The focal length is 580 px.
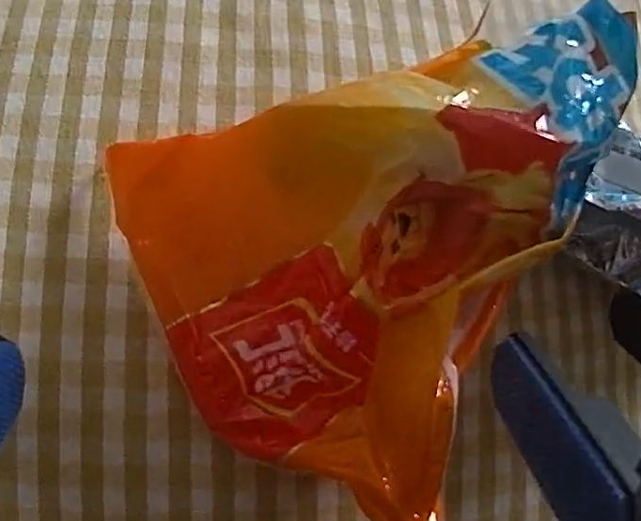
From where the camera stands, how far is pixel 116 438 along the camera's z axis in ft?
0.40

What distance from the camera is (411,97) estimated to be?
98mm

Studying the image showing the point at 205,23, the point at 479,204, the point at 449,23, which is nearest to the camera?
the point at 479,204

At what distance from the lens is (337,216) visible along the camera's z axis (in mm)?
106

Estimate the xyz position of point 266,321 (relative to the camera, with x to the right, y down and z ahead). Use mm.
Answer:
(-10, 12, 113)

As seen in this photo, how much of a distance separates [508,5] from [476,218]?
47mm

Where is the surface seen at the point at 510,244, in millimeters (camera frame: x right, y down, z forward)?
(38, -2, 112)

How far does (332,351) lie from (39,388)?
0.07m

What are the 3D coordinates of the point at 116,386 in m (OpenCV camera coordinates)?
(-0.046, 0.030, 0.124)

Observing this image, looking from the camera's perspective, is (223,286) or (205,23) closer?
(223,286)

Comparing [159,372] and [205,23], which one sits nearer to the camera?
[159,372]

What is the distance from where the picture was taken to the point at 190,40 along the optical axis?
147 millimetres

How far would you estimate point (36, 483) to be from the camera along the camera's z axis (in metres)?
0.11

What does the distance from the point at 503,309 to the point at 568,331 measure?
0.085 feet

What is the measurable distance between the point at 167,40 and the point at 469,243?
96mm

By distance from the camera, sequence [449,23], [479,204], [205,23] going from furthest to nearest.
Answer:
[449,23]
[205,23]
[479,204]

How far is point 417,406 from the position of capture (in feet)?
0.36

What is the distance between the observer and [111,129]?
0.443 ft

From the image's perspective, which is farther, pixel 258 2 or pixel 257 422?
pixel 258 2

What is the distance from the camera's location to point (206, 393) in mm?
119

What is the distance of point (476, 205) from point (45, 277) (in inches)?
3.78

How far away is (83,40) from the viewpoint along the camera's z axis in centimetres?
13.7

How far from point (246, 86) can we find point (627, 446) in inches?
4.89
